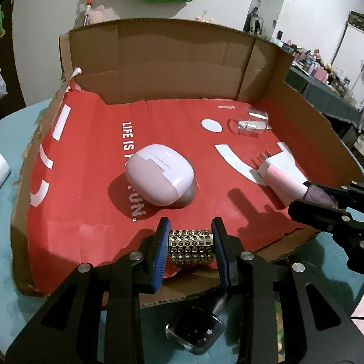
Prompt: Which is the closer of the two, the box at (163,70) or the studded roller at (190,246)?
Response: The studded roller

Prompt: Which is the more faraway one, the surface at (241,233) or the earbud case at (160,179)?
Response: The surface at (241,233)

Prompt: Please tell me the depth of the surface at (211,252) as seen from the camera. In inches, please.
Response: Approx. 4.1 in

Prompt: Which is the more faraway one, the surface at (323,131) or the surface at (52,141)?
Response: The surface at (323,131)

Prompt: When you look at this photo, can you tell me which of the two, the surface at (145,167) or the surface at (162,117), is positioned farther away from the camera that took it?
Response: The surface at (162,117)

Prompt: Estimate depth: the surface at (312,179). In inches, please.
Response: Approx. 8.1 in

